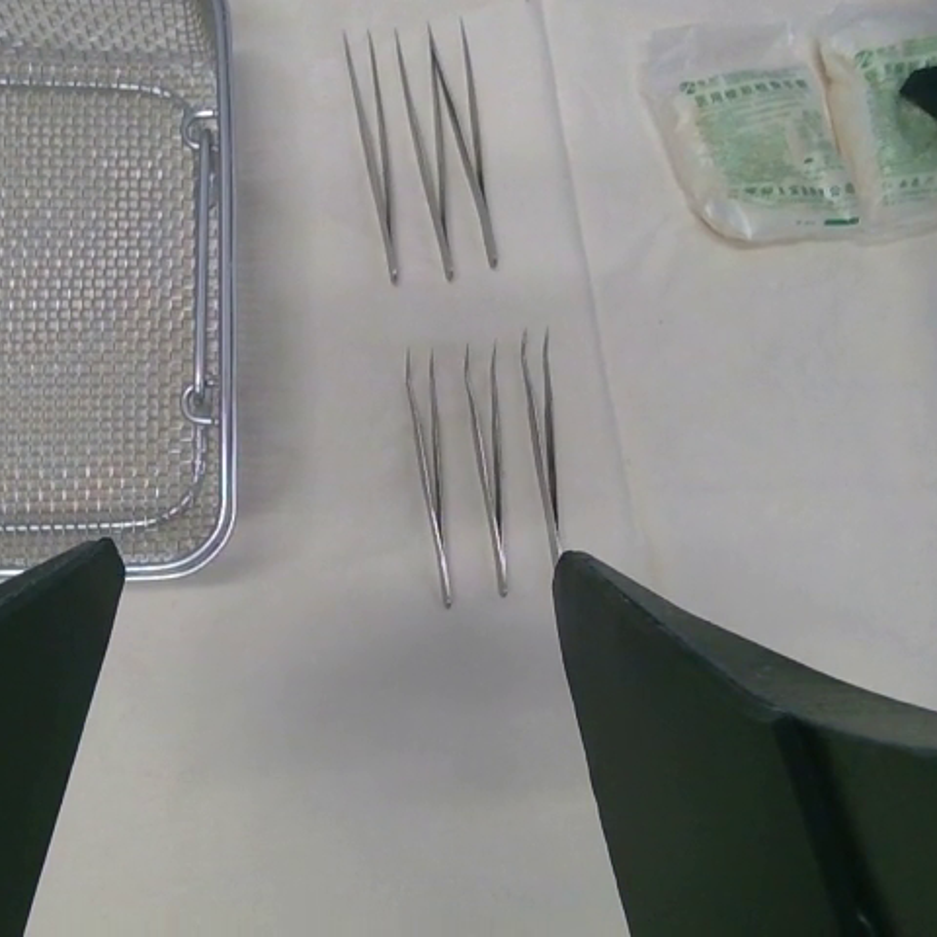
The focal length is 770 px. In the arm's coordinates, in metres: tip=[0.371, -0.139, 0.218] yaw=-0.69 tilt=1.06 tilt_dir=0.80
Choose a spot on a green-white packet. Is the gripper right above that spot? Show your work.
Green-white packet: pixel (733, 92)
Going straight down, the gripper lands at: (290, 589)
Gap right in the picture ≈ 0.216 m
Gap up in the picture ≈ 0.251 m
Picture right, in the arm's axes = (cos(yaw), sin(yaw)) = (cos(-0.69), sin(-0.69)) = (0.771, -0.637)
Picture up, in the arm's axes = (-sin(yaw), cos(yaw)) = (0.637, 0.771)
Move = gap right × picture right + gap up × picture up = 0.216 × (0.771, -0.637) + 0.251 × (0.637, 0.771) = (0.326, 0.056) m
Goal = tip + move = (0.371, -0.139) + (0.326, 0.056) = (0.697, -0.083) m
Length of the move = √(0.326² + 0.056²) = 0.331 m
Lined up (within 0.02 m)? 0.331 ≥ 0.02, so no
